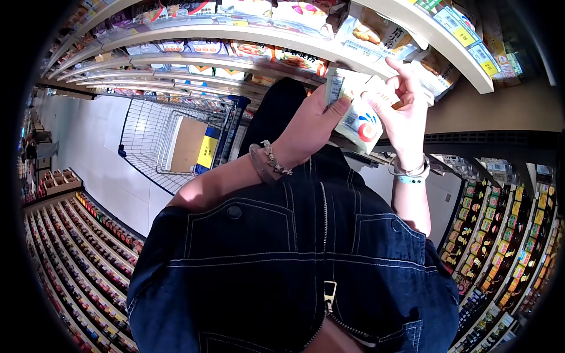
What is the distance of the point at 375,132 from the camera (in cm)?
21.3

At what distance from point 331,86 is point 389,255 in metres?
0.21

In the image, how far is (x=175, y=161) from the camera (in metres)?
0.68

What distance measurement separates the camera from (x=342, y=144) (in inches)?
9.33

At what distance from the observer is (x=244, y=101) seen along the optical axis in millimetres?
558

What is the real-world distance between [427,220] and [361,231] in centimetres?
19.2

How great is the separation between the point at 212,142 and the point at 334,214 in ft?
2.63

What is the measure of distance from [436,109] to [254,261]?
51.1 cm

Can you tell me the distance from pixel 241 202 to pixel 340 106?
0.16 meters

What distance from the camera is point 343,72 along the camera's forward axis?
0.629 ft

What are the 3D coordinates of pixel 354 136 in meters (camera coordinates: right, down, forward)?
(0.075, -0.047, 0.213)

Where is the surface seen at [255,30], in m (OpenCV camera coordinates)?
(-0.085, -0.317, 0.298)

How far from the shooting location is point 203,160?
827 mm

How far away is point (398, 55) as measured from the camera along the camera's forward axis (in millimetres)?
260

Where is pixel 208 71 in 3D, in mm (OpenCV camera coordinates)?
(-390, -473, 657)

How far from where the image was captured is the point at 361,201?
0.21 m

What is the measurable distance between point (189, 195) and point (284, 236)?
0.16 meters

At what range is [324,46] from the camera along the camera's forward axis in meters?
0.31
